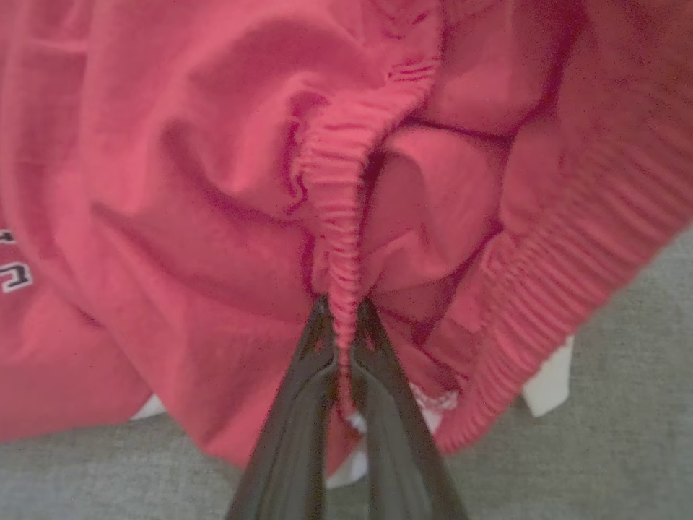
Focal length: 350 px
Q: Camera-to-pixel (x=144, y=217) range? [inches] Tell me briefly.
A: Around 3.1 inches.
Q: What is the depth value of the waistband at pixel (x=343, y=217)? [inches] Tell me briefly.
A: 3.1 inches, roughly.
Q: distance camera pixel (x=195, y=99)
[inches] Tell me briefly.
A: That's 3.0 inches.
Q: What is the depth value of pixel (x=343, y=180)? [inches] Tell me briefly.
A: It's 3.0 inches away.
Q: How far back from the lens is pixel (x=356, y=490)? [inches] Tell me briefly.
A: Around 3.5 inches.
Q: Tell me the distance between the waistband at pixel (x=343, y=217) and pixel (x=389, y=241). [inches] Tell me briefly.
A: Looks like 0.5 inches.
Q: Find the depth of pixel (x=32, y=52). [inches] Tell me briefly.
A: Approximately 3.7 inches.
